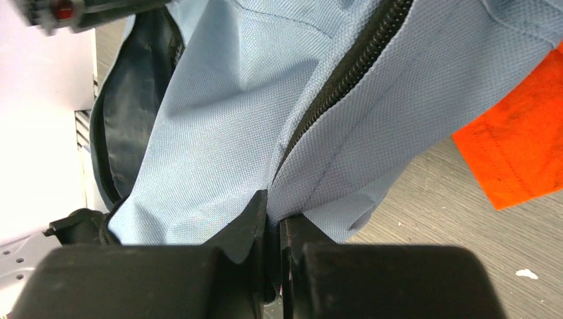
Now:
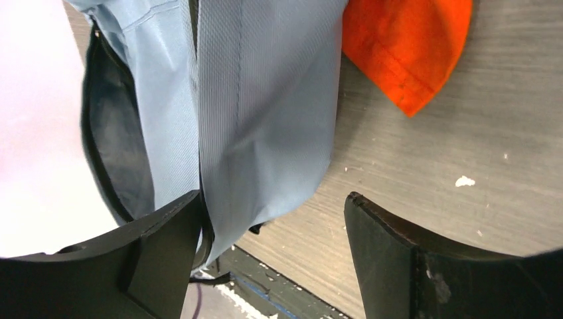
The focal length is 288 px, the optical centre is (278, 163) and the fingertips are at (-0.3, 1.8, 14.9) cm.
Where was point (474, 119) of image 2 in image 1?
[561, 224]
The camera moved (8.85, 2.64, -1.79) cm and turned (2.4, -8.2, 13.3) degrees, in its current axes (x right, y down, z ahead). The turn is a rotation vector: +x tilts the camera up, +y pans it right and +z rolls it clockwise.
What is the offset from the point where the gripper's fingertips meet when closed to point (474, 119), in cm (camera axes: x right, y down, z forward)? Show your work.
Match in image 1: (561, 224)
Lens distortion: small
With the camera's turn undone = (561, 224) rotated by (-2.4, 8.2, -13.3) degrees = (668, 164)
Shift in x = 668 - 474 = 194 px
Pixels from centre = 668 - 278 = 390 px
Depth = (focal length * move right - pixels from centre * move ahead) / shift = (288 * 8.85 - 390 * (-1.79)) / 194 = (2548.8 - (-698.1)) / 194 = 3246.9 / 194 = 16.7 cm
Right of the camera ~ 11.5 cm
Down from the camera ~ -2.6 cm
Offset = (right, down, depth) - fingertips = (11.5, -2.6, 16.7) - (-0.3, 1.8, 14.9) = (11.8, -4.4, 1.8) cm
Is that point where the fingertips would close? no
